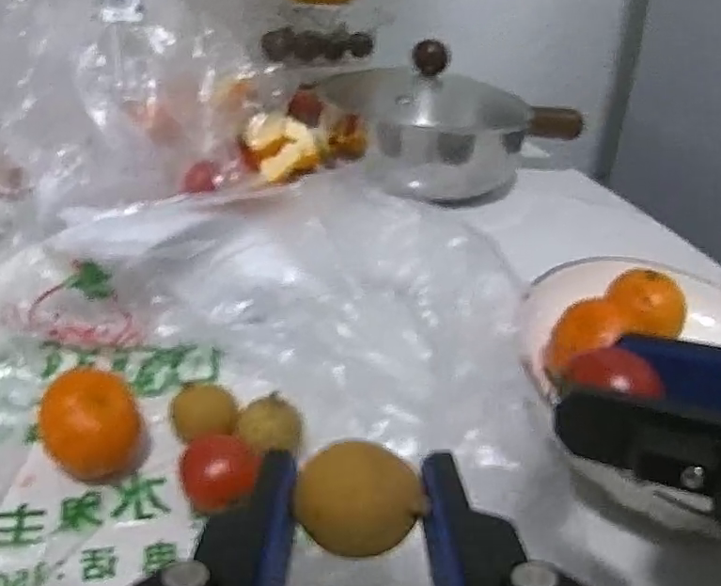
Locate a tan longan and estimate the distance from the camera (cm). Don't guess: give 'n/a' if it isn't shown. (355,512), 10.1 cm
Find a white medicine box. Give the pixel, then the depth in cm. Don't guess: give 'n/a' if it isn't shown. n/a
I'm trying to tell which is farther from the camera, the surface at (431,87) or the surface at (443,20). surface at (443,20)
